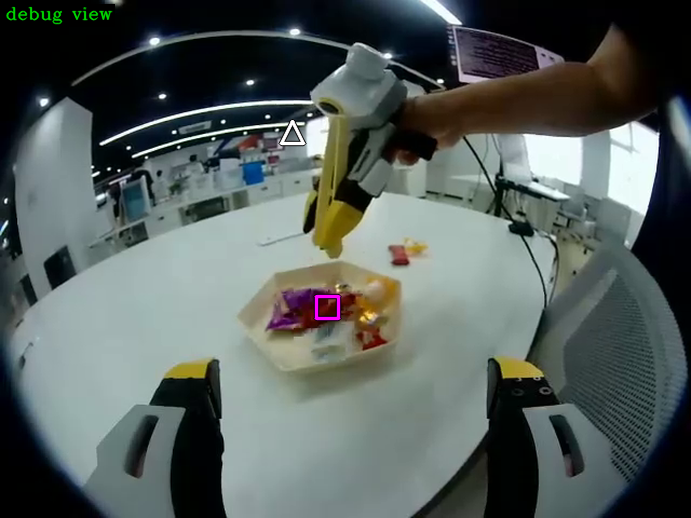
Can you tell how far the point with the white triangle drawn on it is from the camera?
205.0 inches
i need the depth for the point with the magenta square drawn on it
11.0 inches
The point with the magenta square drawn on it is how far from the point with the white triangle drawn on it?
247.1 inches
